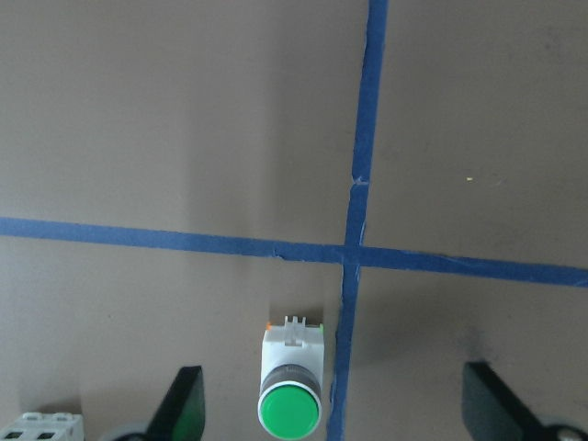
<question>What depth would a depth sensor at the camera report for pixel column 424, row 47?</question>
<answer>Approx. 21.4cm</answer>
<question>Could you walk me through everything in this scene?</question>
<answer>A grey-brown surface is divided by two strips of blue tape that cross each other. Just left of the vertical strip, below the crossing, is a small white part with a round green end set in a grey collar. Part of another white object shows in the bottom left corner, and dark gripper fingers poke in along the bottom edge.</answer>
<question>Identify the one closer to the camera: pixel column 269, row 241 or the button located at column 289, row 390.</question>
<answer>The button located at column 289, row 390</answer>
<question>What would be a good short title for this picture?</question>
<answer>Green-ended part beside crossed blue tape</answer>
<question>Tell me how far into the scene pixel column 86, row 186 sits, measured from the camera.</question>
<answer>Approx. 22.6cm</answer>
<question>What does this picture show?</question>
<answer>It shows a small white component with a round green end lying near crossed blue tape lines on a plain surface, with dark gripper fingers at the bottom edge.</answer>
